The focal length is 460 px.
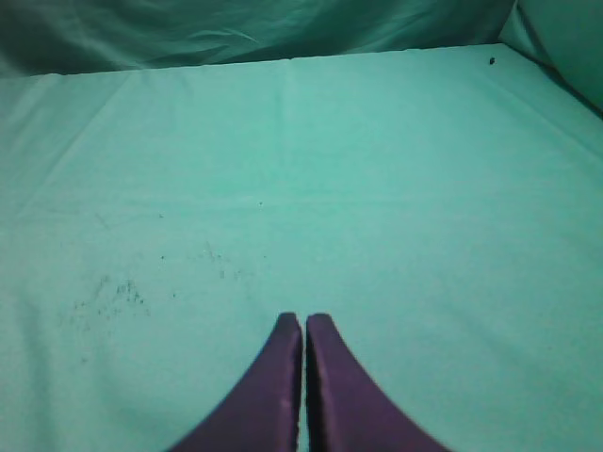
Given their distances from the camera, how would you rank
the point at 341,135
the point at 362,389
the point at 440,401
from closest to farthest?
the point at 362,389
the point at 440,401
the point at 341,135

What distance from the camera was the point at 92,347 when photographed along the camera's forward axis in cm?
28.3

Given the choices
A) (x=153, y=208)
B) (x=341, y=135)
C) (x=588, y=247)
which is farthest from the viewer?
(x=341, y=135)

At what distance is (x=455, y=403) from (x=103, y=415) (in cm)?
18.5

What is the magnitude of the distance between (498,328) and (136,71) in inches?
23.20

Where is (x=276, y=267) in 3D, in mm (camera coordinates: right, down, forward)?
(-19, 41, 325)

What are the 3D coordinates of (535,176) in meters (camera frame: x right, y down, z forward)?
(0.192, -0.027, 0.385)

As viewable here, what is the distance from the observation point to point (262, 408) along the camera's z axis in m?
0.074

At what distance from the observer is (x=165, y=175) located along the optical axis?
43.3cm

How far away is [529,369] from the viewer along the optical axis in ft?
0.822

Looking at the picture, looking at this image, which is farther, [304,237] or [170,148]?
[170,148]

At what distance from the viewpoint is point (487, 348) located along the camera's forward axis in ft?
0.861

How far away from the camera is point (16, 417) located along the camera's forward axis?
0.820 feet

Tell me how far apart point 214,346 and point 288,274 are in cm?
7.0

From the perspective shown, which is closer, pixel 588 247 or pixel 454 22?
pixel 588 247

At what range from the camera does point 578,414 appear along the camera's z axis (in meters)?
0.230

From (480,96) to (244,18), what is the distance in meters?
0.344

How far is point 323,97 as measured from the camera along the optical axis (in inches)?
21.23

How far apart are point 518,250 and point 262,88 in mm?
368

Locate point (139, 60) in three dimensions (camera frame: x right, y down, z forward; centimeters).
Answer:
(-24.9, -22.6, 70.8)

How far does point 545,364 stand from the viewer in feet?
0.827

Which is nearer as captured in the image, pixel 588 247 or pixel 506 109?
pixel 588 247

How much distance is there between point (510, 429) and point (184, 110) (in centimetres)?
45.5
